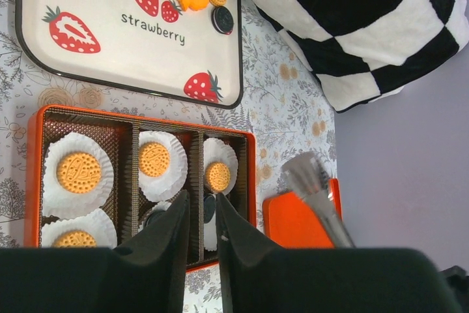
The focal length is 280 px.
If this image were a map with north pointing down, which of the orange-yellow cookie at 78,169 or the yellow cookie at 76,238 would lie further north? the yellow cookie
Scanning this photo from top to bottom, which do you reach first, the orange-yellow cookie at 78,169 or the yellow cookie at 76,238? the orange-yellow cookie
